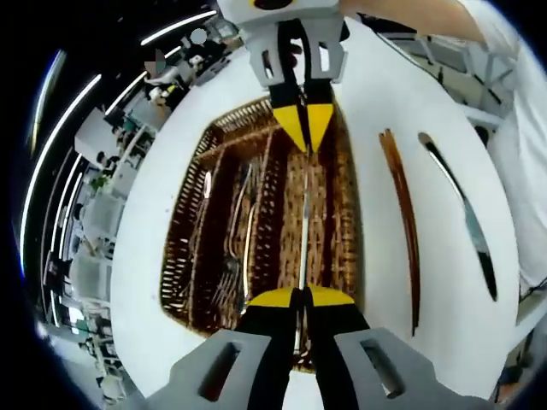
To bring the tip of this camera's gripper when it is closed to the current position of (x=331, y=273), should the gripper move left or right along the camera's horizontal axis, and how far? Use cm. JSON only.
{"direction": "right", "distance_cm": 3.8}

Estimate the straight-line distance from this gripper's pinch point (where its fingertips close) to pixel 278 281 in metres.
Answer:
0.059

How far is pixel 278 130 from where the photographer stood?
0.209 m

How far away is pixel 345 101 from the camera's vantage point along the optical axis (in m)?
0.250

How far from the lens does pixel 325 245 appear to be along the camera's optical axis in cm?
17.3

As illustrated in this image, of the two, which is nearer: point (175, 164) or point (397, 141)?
point (397, 141)

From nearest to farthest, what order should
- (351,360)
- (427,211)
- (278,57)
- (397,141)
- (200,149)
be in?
(351,360), (278,57), (427,211), (397,141), (200,149)

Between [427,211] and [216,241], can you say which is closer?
[427,211]

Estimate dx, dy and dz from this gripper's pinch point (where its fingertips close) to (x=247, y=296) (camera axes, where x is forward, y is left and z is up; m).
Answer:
(0.016, 0.037, -0.023)

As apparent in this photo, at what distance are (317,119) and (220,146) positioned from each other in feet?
0.553

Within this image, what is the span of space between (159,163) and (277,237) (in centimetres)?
57.6

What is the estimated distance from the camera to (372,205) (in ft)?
0.572

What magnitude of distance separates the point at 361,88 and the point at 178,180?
433mm

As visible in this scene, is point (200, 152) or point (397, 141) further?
point (200, 152)

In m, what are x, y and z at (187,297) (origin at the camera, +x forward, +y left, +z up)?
(0.214, 0.158, -0.129)

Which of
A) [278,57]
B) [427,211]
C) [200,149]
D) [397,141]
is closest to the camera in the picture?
[278,57]

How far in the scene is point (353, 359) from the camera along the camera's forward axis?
0.147 feet

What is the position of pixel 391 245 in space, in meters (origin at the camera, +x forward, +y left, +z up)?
(0.151, -0.093, -0.032)

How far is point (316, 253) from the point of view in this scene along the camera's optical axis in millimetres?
173

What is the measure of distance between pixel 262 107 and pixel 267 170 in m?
0.156

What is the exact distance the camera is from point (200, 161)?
0.876ft

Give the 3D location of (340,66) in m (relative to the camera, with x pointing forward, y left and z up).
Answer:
(0.106, -0.037, 0.116)

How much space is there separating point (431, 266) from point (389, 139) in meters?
0.155

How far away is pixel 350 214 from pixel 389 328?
0.112m

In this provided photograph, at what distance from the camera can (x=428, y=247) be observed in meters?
0.135

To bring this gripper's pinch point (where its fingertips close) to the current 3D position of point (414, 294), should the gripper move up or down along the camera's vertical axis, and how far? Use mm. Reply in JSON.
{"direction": "down", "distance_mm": 25}

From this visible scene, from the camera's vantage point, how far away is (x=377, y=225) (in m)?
0.164
